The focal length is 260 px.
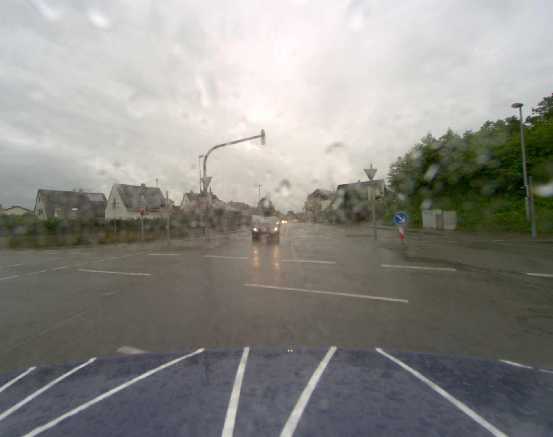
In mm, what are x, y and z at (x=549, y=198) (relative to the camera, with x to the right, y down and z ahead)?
(17322, -1266, 18804)

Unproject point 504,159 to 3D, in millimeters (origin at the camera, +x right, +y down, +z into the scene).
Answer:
(15967, -4203, 20406)

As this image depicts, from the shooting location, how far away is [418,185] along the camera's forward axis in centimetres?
2900

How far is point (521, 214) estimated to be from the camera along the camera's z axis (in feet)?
62.2

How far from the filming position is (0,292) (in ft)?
18.0

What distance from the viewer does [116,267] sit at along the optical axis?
833 cm

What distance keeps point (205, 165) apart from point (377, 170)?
9.75 m

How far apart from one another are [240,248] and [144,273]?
5911 millimetres

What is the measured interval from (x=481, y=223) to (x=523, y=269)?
45.3 feet

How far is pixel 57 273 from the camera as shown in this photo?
765 cm

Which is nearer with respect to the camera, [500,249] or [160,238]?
[500,249]

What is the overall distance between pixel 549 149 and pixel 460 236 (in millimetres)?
9265

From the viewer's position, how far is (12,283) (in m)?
6.50

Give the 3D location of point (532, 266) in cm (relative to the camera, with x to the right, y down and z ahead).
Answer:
(728, 138, 837)

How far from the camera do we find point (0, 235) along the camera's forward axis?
21.0 metres

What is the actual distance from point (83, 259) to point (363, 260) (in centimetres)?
1189

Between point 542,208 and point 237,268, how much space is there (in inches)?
799

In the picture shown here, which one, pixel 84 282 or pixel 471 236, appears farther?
pixel 471 236

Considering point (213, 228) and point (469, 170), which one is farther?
point (213, 228)

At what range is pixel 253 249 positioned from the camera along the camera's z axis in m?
12.3

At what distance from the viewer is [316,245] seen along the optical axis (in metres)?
13.5

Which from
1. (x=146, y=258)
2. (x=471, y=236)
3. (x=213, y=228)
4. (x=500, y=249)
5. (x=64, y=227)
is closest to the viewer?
(x=146, y=258)

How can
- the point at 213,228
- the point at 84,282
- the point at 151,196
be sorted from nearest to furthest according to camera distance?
the point at 84,282, the point at 213,228, the point at 151,196
